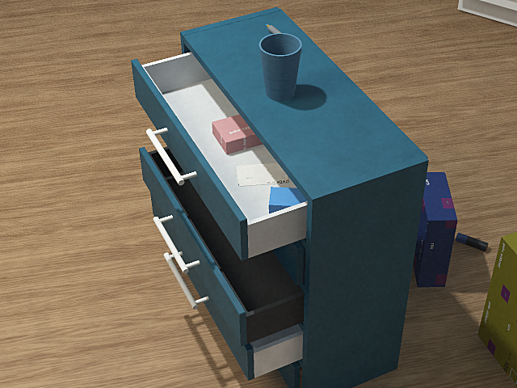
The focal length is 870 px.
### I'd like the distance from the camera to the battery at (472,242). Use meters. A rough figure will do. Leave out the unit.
1.9

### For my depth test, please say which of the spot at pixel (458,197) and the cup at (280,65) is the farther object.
spot at pixel (458,197)

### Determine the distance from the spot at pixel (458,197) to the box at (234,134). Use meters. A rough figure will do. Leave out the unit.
0.8

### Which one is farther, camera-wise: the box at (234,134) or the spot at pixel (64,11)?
spot at pixel (64,11)

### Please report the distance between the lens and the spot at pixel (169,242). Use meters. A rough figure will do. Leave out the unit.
1.6

